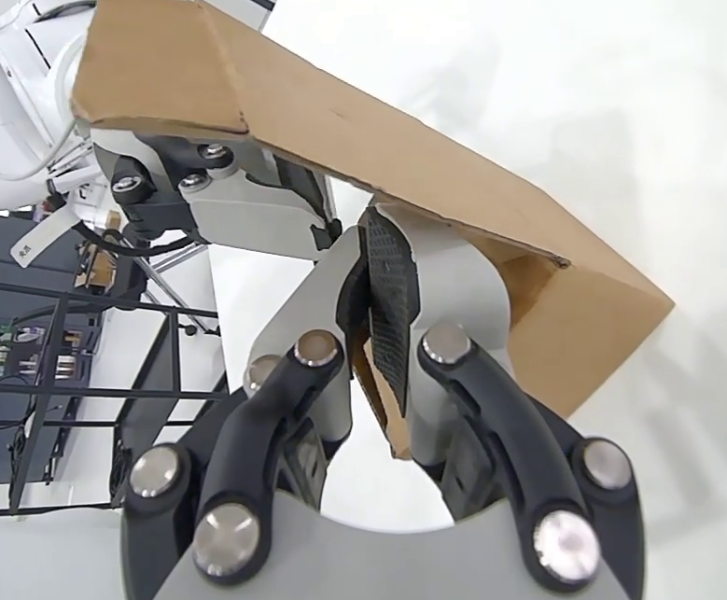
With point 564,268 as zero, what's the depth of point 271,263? 29.9 centimeters
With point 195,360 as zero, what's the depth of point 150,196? -215.0 centimeters
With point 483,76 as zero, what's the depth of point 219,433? -15.7 centimeters
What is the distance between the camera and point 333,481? 30.1 centimeters
